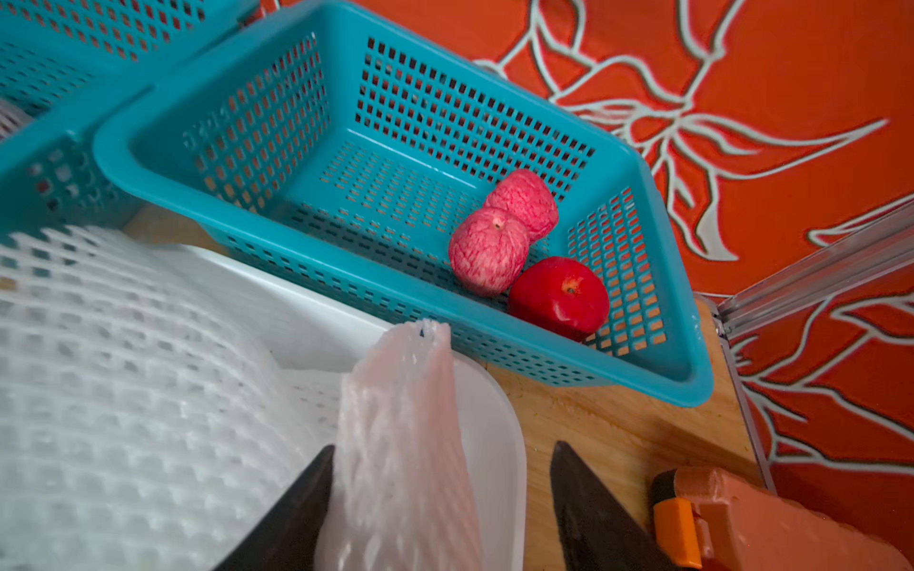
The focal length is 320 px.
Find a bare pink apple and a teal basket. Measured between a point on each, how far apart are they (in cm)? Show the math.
Bare pink apple: at (490, 242), depth ≈ 25.3 cm
Teal basket: at (328, 139), depth ≈ 33.8 cm
Gap across the image ≈ 19.4 cm
Depth gap = 33.8 - 25.3 = 8.5 cm
Straight-line distance = √(gap across the image² + depth gap²) = √(19.4² + 8.5²) = 21.2 cm
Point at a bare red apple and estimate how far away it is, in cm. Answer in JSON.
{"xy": [560, 298], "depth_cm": 24.3}
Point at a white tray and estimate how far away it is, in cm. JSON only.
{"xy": [331, 329], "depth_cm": 19.2}
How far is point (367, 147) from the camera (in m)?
0.356
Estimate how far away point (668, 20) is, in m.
0.268
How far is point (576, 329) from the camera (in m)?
0.239
